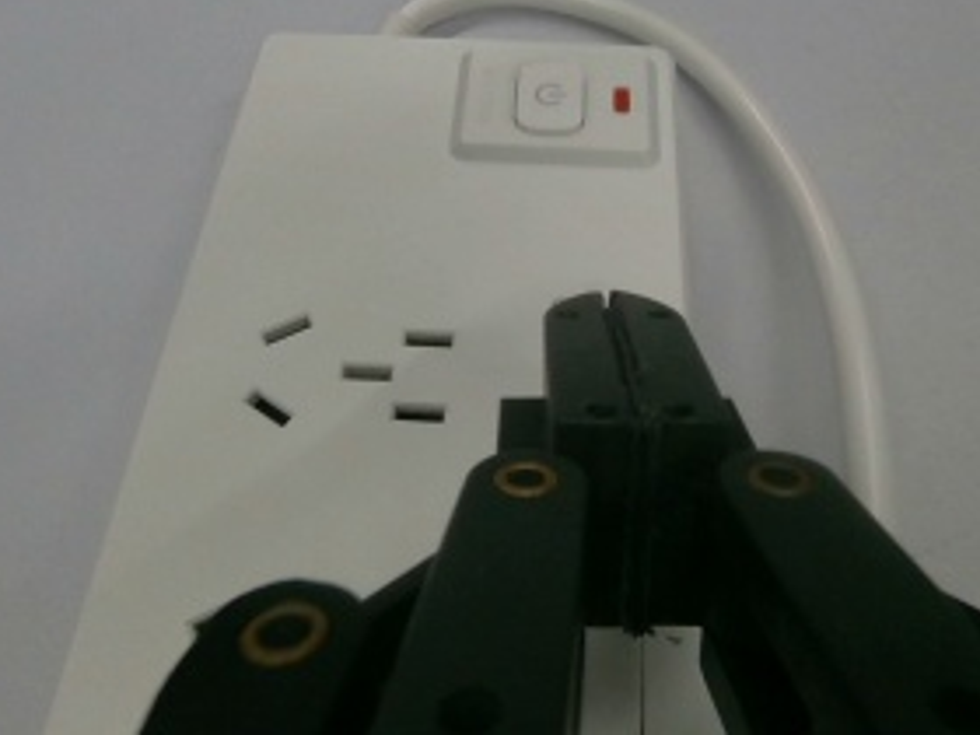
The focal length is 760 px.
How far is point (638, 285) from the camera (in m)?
0.129
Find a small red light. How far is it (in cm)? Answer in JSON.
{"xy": [624, 99], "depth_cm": 14.7}
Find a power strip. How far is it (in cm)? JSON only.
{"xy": [362, 299], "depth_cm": 12.7}
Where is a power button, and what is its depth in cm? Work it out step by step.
Location: (554, 106)
Opposite edges: (516, 96), (582, 96)
Apparent size = 582 - 516 = 66 px
True size ≈ 1.3 cm
Depth = focal length * true size / apparent size = 760 * 1.3 / 66 = 15.0 cm
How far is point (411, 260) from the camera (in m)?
0.131
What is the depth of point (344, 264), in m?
0.130
